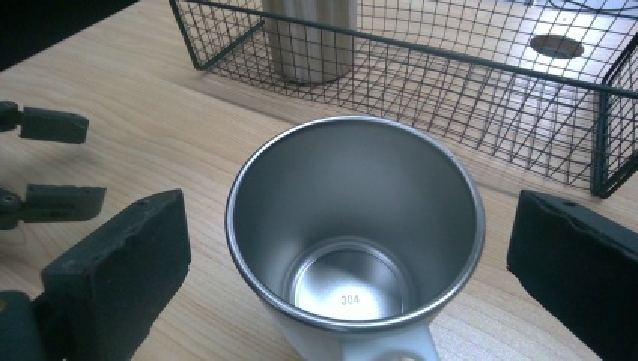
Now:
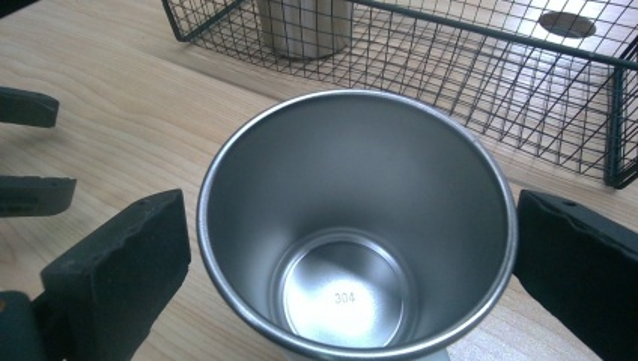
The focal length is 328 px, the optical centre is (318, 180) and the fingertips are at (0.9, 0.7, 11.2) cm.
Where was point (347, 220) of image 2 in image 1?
[352, 230]
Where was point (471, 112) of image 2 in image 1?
[465, 129]
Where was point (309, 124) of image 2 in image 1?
[315, 145]
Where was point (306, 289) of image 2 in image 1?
[315, 292]
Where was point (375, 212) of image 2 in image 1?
[376, 223]
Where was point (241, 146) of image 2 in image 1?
[259, 165]
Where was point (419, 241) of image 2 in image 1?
[413, 245]
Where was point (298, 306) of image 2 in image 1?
[308, 305]
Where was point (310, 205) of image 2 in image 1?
[317, 215]
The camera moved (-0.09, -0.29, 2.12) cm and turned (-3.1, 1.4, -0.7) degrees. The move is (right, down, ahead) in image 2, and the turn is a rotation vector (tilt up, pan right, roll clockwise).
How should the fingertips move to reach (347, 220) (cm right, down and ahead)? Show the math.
Match in image 1: (352, 230)
Lens distortion: small
Without the rotation = (352, 230) rotated by (3.1, -1.4, 0.7) degrees = (343, 212)
Shift in y = 212 - 220 = -8 px, too small to triangulate
Depth by eye ≈ 15.9 cm
Right of the camera = (x - centre x) · depth / focal length = (347 - 318) · 15.9 / 328 = 1.4 cm
Down from the camera = (y - centre y) · depth / focal length = (220 - 180) · 15.9 / 328 = 1.9 cm
Offset = (right, down, depth) - fingertips = (1.4, 1.9, 15.9) - (0.9, 0.7, 11.2) = (0.5, 1.2, 4.7) cm
Would closing now pinch that exact spot? no
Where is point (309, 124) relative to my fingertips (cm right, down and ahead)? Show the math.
Match in image 1: (315, 145)
Lens distortion: small
Without the rotation = (315, 145) rotated by (3.1, -1.4, 0.7) degrees = (307, 127)
Shift in y = 127 - 124 = 3 px, too small to triangulate
Depth by eye ≈ 12.3 cm
Right of the camera = (x - centre x) · depth / focal length = (309 - 318) · 12.3 / 328 = -0.3 cm
Down from the camera = (y - centre y) · depth / focal length = (124 - 180) · 12.3 / 328 = -2.1 cm
Offset = (right, down, depth) - fingertips = (-0.3, -2.1, 12.3) - (0.9, 0.7, 11.2) = (-1.2, -2.8, 1.1) cm
Would closing now pinch that exact spot? no
